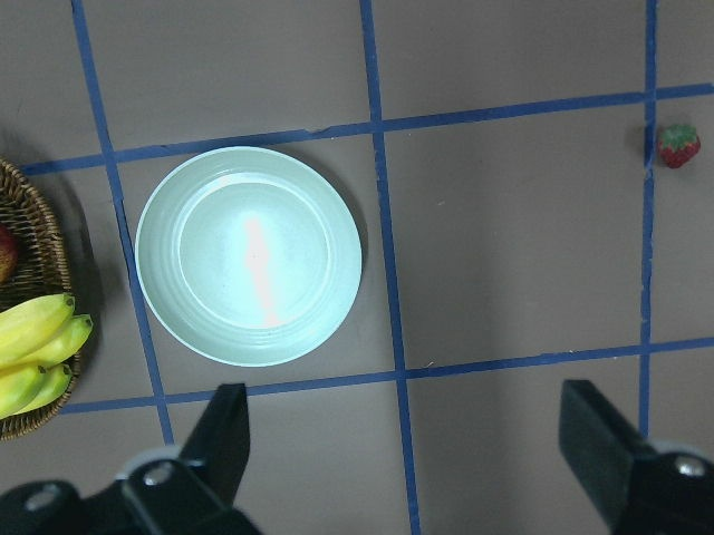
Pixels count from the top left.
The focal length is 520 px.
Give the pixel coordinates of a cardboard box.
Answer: can't see any cardboard box
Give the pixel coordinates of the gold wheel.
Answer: no gold wheel in view
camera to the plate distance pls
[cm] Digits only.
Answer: 47.5
